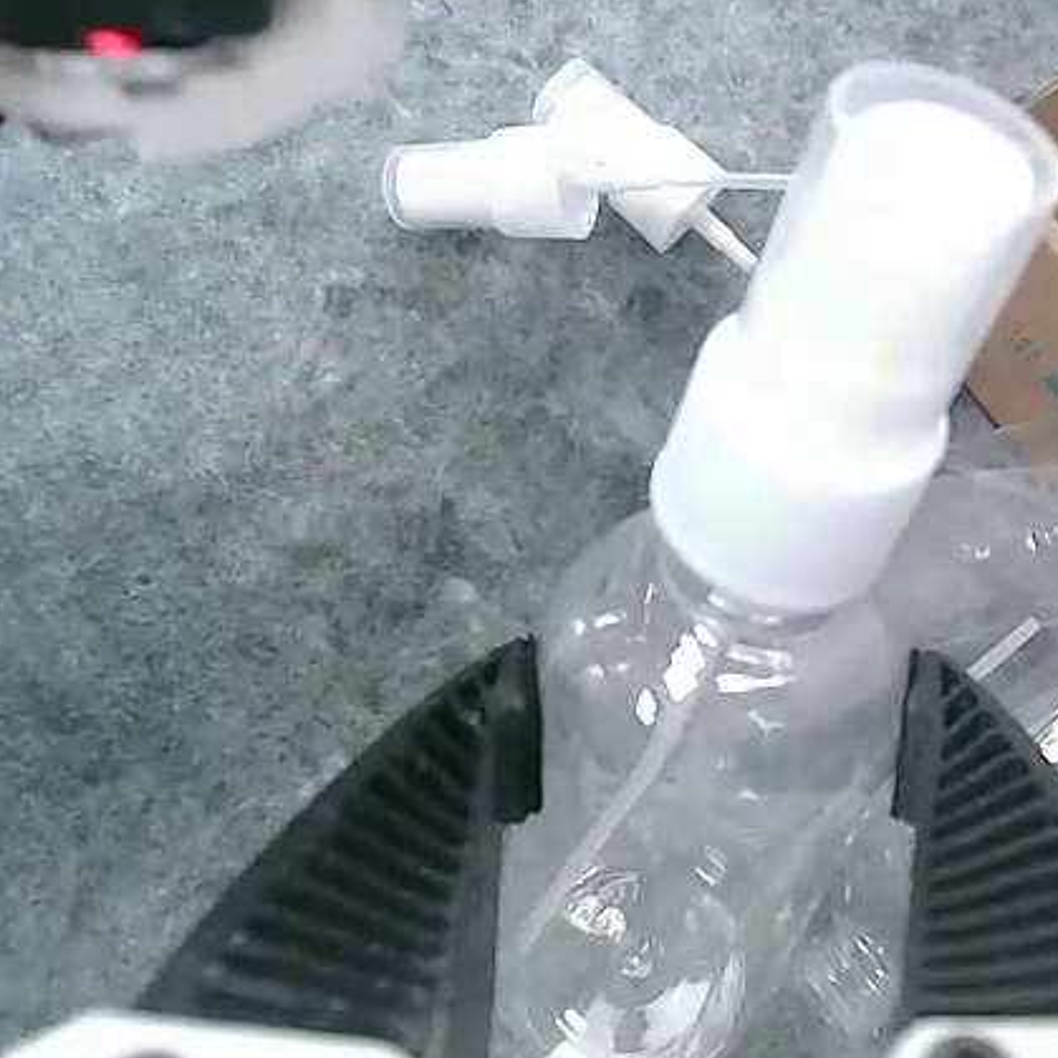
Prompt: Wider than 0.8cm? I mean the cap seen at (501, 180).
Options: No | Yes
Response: Yes

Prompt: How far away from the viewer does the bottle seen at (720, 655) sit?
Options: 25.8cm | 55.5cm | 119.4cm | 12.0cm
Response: 12.0cm

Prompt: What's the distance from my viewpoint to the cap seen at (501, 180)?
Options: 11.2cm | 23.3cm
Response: 23.3cm

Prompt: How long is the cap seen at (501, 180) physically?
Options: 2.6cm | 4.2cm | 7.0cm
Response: 4.2cm

